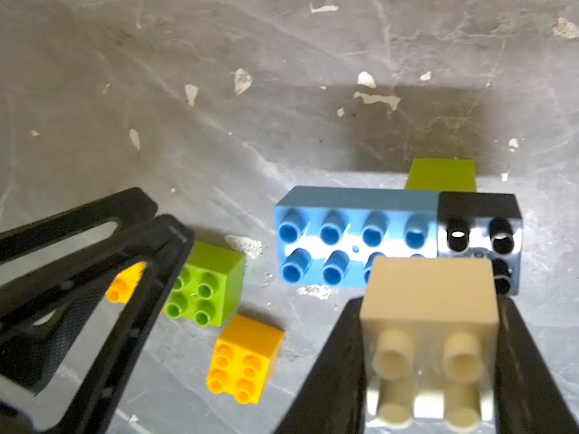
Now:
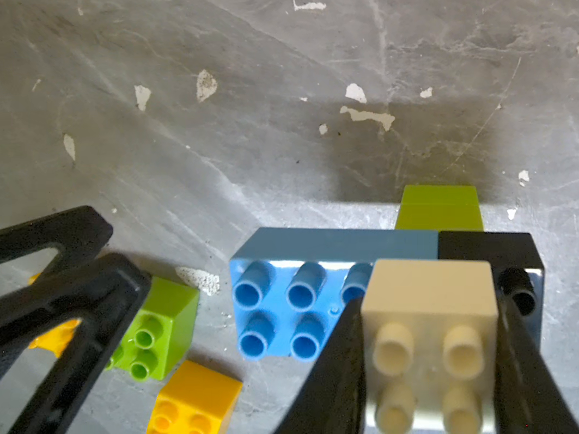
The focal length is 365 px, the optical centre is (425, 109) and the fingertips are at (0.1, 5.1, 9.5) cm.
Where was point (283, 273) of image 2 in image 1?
[315, 218]
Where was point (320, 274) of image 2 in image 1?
[344, 218]
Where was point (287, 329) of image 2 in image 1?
[318, 262]
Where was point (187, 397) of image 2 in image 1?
[241, 341]
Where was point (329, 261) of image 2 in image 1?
[350, 209]
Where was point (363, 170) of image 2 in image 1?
[375, 145]
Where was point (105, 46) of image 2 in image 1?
[159, 53]
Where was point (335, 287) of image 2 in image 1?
[356, 229]
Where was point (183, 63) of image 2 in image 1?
[223, 64]
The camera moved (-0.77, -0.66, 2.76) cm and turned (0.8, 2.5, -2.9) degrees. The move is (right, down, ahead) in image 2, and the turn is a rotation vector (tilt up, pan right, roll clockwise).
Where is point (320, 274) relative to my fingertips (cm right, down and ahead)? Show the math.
Match in image 1: (344, 218)
Lens distortion: small
Corrected for the turn = (344, 218) rotated by (-0.8, -2.5, 2.9) degrees = (321, 220)
Parallax in y = 220 - 274 = -54 px
Pixels from centre = 220 - 109 = 111 px
Depth = (focal length * move down - pixels from centre * move ahead) / parallax = (365 * (-0.66) - 111 * 2.76) / (-54) = (-240.9 - 306.36) / (-54) = -547.26 / (-54) = 10.1 cm
Right of the camera: about -2.9 cm
Down from the camera: about 4.3 cm
From the fingertips = (right, down, depth) - fingertips = (-2.9, 4.3, 10.1) - (0.1, 5.1, 9.5) = (-3.0, -0.8, 0.6) cm
Would the fingertips close on that exact spot? maybe
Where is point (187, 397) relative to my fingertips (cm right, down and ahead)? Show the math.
Match in image 1: (241, 341)
Lens distortion: small
Corrected for the turn = (241, 341) rotated by (-0.8, -2.5, 2.9) degrees = (207, 344)
Parallax in y = 344 - 397 = -53 px
Pixels from centre = 344 - 109 = 235 px
Depth = (focal length * move down - pixels from centre * move ahead) / parallax = (365 * (-0.66) - 235 * 2.76) / (-53) = (-240.9 - 648.6) / (-53) = -889.5 / (-53) = 16.8 cm
Right of the camera: about -11.0 cm
Down from the camera: about 12.4 cm
From the fingertips = (right, down, depth) - fingertips = (-11.0, 12.4, 16.8) - (0.1, 5.1, 9.5) = (-11.1, 7.3, 7.3) cm
Would the fingertips close on that exact spot? no
